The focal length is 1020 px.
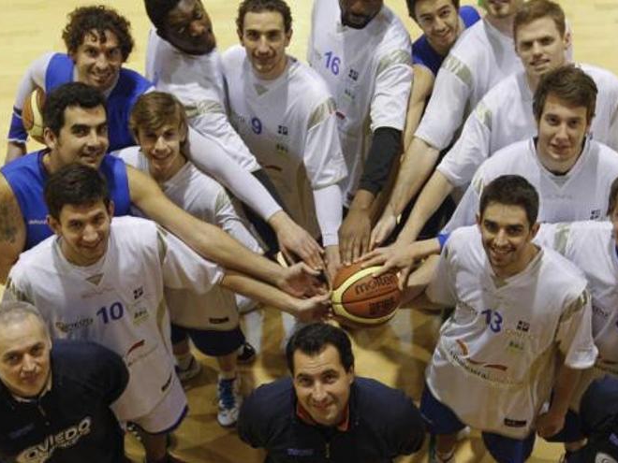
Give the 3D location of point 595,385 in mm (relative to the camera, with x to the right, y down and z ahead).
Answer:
(901, 485, 3181)

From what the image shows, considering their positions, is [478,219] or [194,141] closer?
[478,219]

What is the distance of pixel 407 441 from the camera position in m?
3.21

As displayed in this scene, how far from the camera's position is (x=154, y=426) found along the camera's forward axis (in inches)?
149

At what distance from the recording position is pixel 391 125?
4.16 meters

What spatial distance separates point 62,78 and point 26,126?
24cm

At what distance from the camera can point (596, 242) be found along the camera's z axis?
336 centimetres

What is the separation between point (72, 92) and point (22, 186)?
0.37 m

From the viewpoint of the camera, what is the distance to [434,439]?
4037mm

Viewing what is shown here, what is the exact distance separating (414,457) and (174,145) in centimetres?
161

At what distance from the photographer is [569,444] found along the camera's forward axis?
3908mm

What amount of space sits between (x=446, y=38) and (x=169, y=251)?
156cm

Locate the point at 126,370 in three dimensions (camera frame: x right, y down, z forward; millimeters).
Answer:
(-603, 462, 3408)

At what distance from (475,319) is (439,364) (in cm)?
29

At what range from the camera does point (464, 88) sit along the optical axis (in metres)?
4.13

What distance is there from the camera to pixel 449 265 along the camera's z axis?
3470 mm

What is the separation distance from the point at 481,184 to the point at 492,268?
457 mm

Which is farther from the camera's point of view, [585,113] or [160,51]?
[160,51]

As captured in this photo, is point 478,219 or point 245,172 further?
point 245,172

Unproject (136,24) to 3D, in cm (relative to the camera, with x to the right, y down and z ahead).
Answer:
(-126, -151, 749)

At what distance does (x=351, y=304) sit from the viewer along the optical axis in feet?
12.1
